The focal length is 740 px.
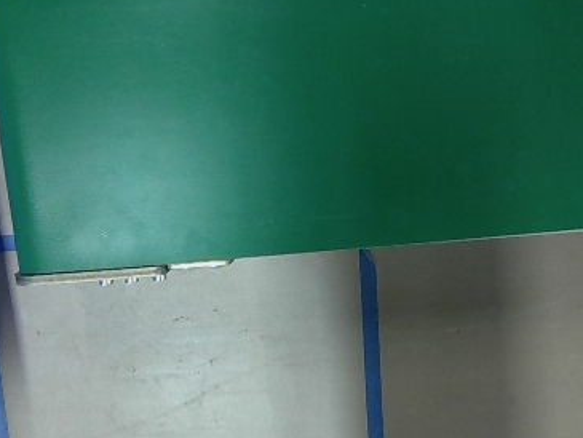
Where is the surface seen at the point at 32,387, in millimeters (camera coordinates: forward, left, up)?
(470, 163, -106)

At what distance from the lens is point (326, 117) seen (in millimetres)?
378

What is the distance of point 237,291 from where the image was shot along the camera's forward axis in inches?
18.01

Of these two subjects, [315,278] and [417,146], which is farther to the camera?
[315,278]

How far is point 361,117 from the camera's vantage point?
0.377 m

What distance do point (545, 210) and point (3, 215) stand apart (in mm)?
315

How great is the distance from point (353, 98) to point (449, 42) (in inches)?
2.17

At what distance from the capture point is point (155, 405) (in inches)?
18.43

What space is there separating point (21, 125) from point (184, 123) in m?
0.083

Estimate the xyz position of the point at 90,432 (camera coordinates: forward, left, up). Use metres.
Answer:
(0.472, 0.128, -0.136)

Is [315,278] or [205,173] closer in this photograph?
[205,173]

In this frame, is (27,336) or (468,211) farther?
(27,336)

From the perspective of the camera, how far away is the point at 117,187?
0.385 m

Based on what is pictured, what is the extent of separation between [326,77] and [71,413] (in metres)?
0.268

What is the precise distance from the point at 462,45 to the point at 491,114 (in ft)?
0.122

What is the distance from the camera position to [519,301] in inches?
17.77

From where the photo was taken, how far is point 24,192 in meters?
0.387

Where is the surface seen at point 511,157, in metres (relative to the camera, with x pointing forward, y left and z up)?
(0.375, -0.112, 0.031)

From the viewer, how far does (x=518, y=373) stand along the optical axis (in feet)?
1.498

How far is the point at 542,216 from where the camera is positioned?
0.377m

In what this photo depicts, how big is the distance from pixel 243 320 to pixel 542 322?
0.185m
